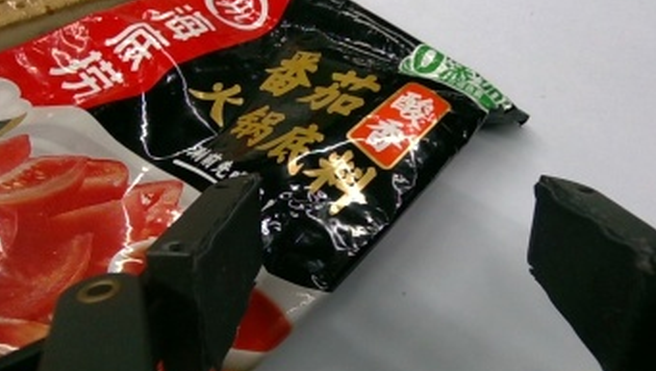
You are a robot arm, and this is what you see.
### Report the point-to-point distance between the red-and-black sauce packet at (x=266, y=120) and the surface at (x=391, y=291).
The estimated distance from the surface at (x=391, y=291) to the red-and-black sauce packet at (x=266, y=120) is 6.9cm.

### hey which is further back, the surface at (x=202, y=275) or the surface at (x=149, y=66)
As for the surface at (x=202, y=275) and the surface at (x=149, y=66), the farther away is the surface at (x=149, y=66).

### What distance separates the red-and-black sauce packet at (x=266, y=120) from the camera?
The camera sees the red-and-black sauce packet at (x=266, y=120) at a depth of 13.9cm.

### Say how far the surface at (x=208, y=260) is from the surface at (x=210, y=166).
The estimated distance from the surface at (x=210, y=166) to the surface at (x=208, y=260) is 6.6cm.

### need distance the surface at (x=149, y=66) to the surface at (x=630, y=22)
The distance from the surface at (x=149, y=66) to the surface at (x=630, y=22) is 23.7cm.

